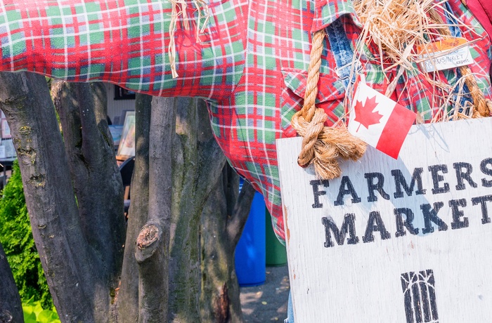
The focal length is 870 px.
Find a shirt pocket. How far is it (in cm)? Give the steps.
Location: (322, 97)
Edge pixels: (280, 102), (344, 92)
Size in pixels = sqrt((344 - 280)^2 + (102 - 92)^2) = 65 px
Real size ≈ 12.8 cm
Depth = focal length * real size / size in pixels = 870 * 12.8 / 65 = 171.3 cm
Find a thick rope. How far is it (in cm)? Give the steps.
Location: (316, 130)
Edge pixels: (313, 35), (332, 178)
Size in pixels = sqrt((332 - 313)^2 + (178 - 35)^2) = 144 px
Real size ≈ 28.1 cm
Depth = focal length * real size / size in pixels = 870 * 28.1 / 144 = 169.8 cm
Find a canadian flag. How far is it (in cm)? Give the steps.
Location: (379, 120)
Edge pixels: (355, 90), (402, 144)
Size in pixels = sqrt((402 - 355)^2 + (144 - 90)^2) = 72 px
Real size ≈ 14.1 cm
Depth = focal length * real size / size in pixels = 870 * 14.1 / 72 = 170.4 cm
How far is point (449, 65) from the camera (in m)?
1.796
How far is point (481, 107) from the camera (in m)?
1.820
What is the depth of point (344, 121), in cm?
175.0
